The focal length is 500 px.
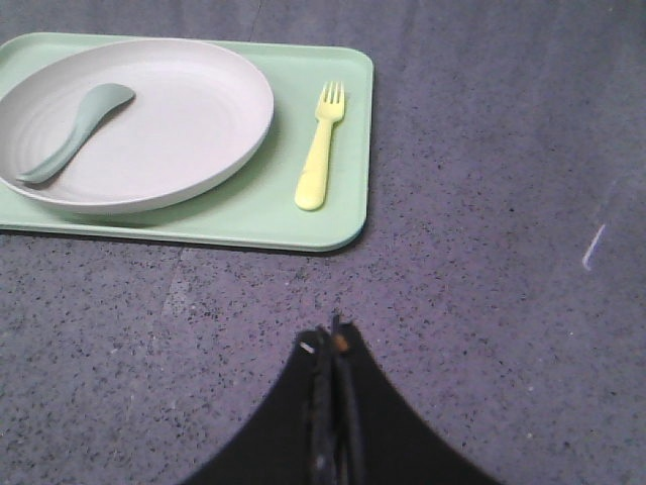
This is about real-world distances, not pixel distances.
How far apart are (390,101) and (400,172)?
0.101 m

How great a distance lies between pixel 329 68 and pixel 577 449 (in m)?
0.390

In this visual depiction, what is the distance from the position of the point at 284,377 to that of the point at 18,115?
426 millimetres

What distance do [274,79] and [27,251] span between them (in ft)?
0.878

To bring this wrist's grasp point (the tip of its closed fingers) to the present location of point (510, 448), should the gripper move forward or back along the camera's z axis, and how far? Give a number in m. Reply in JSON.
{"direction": "forward", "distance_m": 0.139}

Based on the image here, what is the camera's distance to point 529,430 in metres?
0.261

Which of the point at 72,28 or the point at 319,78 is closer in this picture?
the point at 319,78

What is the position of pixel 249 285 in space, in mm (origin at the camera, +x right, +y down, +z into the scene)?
(-46, 36, 324)

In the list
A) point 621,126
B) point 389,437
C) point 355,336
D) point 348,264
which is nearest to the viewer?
point 389,437

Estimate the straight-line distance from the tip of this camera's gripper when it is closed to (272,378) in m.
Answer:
0.175

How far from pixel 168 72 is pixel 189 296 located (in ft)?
0.853

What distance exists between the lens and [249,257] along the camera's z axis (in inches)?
13.46

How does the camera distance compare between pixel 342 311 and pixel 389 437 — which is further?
pixel 342 311

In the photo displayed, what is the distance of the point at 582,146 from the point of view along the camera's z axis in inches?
16.62

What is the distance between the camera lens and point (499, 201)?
37.8 cm

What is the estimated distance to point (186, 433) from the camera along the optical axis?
0.261 metres

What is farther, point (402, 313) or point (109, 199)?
point (109, 199)

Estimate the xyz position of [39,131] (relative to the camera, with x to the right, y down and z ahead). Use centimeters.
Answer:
(-23.4, -8.3, 42.0)

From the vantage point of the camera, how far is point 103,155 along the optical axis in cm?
40.6

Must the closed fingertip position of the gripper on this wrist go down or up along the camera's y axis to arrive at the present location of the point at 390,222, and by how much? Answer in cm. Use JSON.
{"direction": "up", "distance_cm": 3.8}

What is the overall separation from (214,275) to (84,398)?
102mm

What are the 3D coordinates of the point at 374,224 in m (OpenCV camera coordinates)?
(0.040, -0.004, 0.362)

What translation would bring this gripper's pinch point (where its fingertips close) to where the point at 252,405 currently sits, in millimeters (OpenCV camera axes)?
(-39, 63, 154)

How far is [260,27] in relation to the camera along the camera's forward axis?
569mm

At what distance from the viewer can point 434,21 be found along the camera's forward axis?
22.75 inches

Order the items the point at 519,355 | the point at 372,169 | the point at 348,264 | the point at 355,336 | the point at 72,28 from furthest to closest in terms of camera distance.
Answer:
the point at 72,28, the point at 372,169, the point at 348,264, the point at 519,355, the point at 355,336

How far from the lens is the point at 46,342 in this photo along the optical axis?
29.7 centimetres
